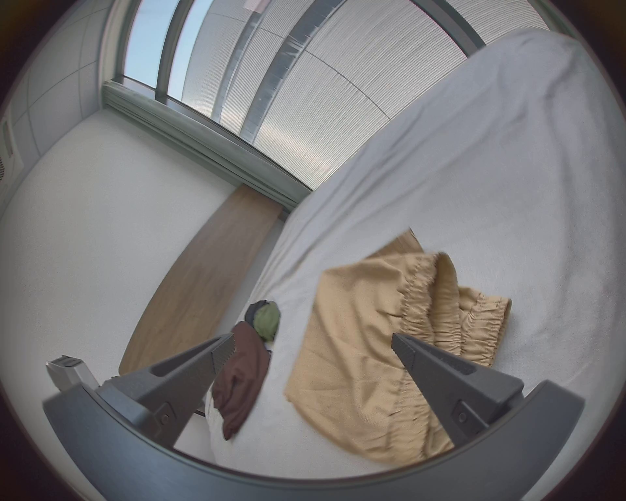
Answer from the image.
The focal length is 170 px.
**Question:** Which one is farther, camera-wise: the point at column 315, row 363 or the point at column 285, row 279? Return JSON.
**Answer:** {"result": "point at column 285, row 279"}

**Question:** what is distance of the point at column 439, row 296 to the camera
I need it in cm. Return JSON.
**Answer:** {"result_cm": 12}

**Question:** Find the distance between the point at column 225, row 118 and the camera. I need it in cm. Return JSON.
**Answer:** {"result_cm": 97}

